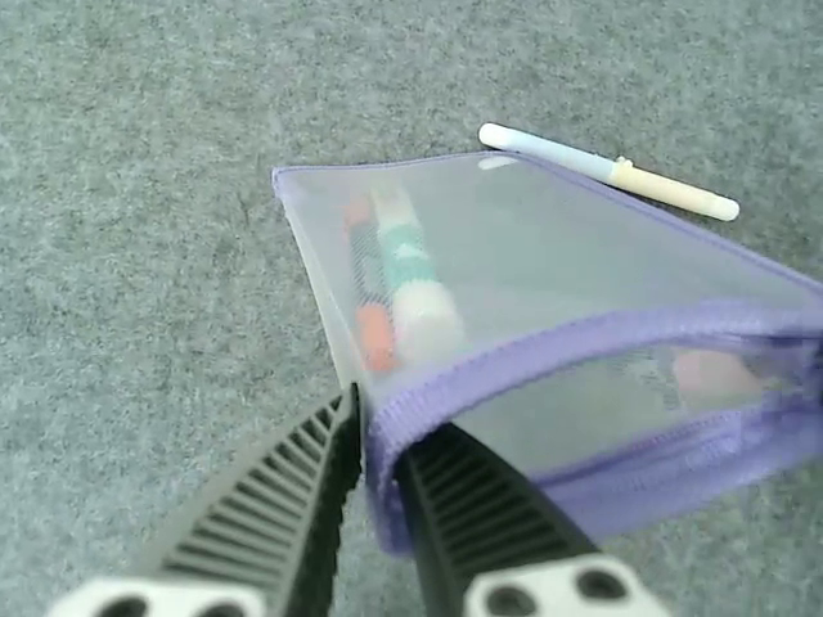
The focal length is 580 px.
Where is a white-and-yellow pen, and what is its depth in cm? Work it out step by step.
Position in the image: (611, 171)
Edge pixels: (480, 127), (738, 211)
Size in pixels = √((738 − 480)² + (211 − 127)²) = 271 px
Real size ≈ 14.2 cm
Depth = focal length × real size ÷ size in pixels = 580 × 14.2 ÷ 271 = 30.4 cm
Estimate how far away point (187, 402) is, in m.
0.272
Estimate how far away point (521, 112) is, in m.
0.313
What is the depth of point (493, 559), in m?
0.083
